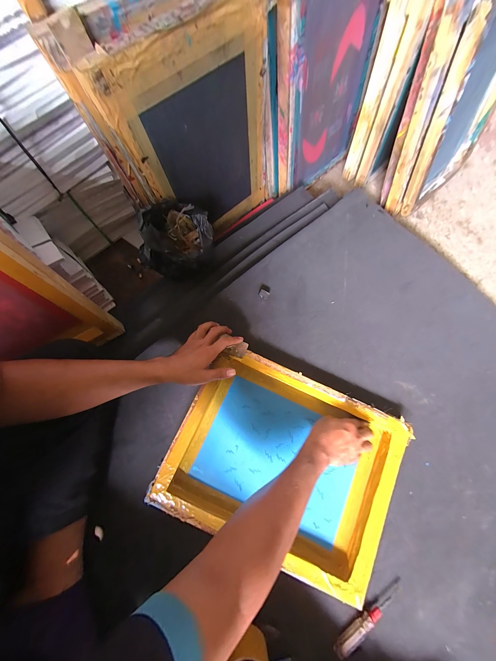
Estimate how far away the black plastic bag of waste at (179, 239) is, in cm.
57.4
